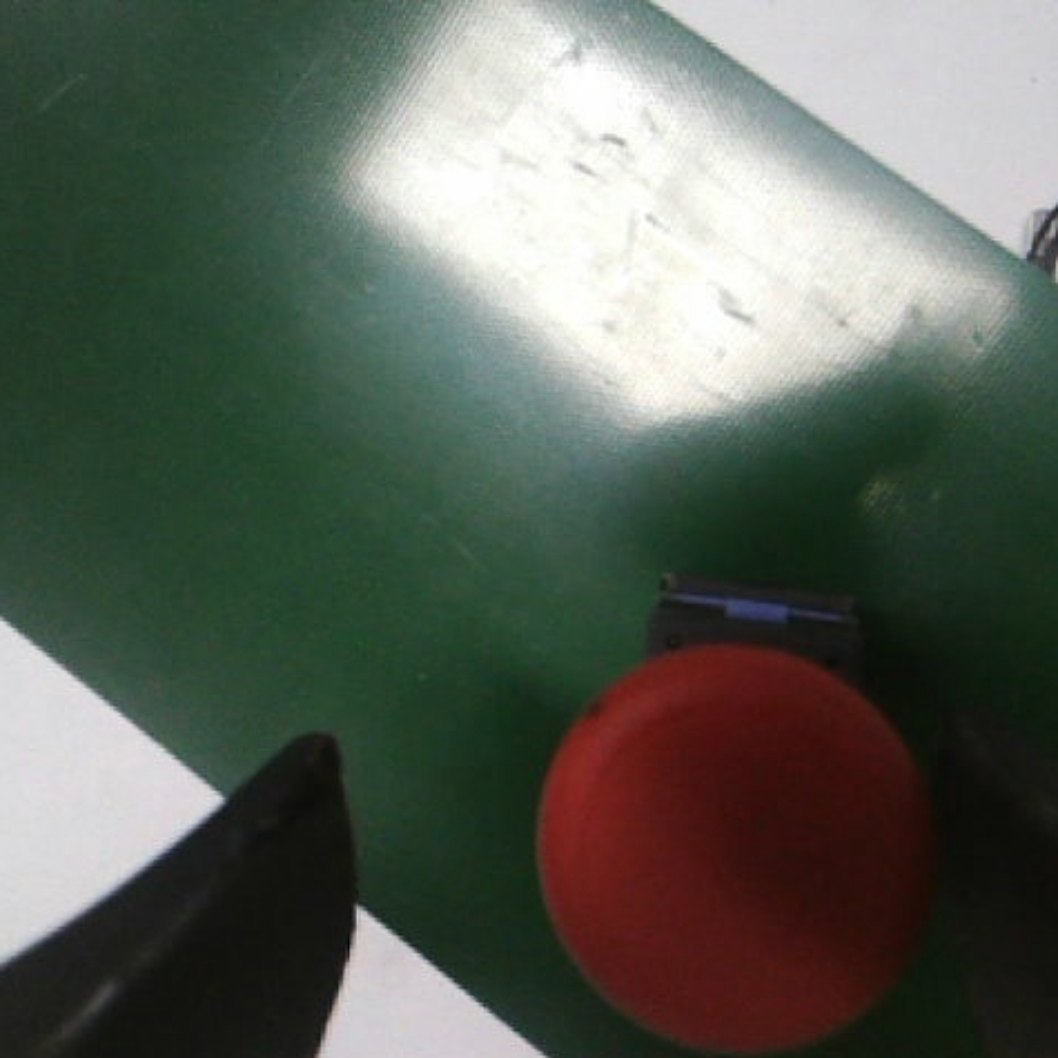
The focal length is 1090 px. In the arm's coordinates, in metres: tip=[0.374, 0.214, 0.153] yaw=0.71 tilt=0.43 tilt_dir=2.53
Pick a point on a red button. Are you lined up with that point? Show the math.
Red button: at (736, 851)
Going straight down, the gripper lands at: (648, 807)
Error right in the picture: about 0.009 m
Error up in the picture: about -0.003 m
Picture right, in the arm's axes = (cos(yaw), sin(yaw)) = (cos(0.71), sin(0.71)) = (0.758, 0.652)
Picture up, in the arm's axes = (-sin(yaw), cos(yaw)) = (-0.652, 0.758)
Move = error right * picture right + error up * picture up = 0.009 * (0.758, 0.652) + (-0.003) * (-0.652, 0.758) = (0.009, 0.004) m
Target = tip + move = (0.374, 0.214) + (0.009, 0.004) = (0.383, 0.218) m
Distance to move = sqrt(0.009^2 + 0.004^2) = 0.010 m
Lined up (within 0.02 m)? 0.010 < 0.02, so yes
